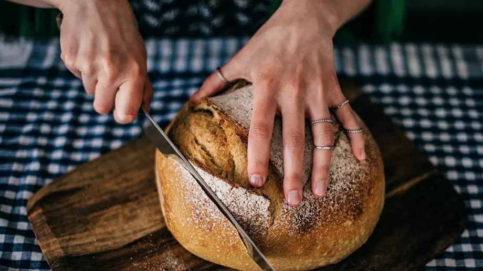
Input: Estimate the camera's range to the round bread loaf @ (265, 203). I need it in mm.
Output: about 551 mm
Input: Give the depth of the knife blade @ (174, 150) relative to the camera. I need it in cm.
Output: about 57.9 cm
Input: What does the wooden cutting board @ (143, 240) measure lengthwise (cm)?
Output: about 40.9 cm
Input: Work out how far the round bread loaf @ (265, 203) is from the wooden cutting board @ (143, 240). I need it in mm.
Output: about 133 mm
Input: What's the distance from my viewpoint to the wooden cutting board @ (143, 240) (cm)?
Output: about 61.5 cm
